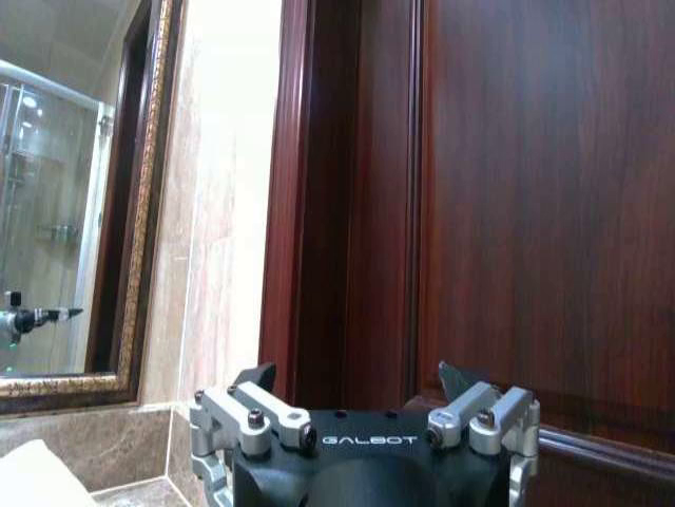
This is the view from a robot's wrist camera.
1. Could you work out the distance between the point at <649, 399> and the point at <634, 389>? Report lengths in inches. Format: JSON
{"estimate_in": 0.4}
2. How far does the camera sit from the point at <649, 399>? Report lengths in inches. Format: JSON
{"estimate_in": 11.4}
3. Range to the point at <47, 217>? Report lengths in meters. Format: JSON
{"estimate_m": 0.686}
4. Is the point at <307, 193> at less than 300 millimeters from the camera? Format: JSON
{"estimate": false}
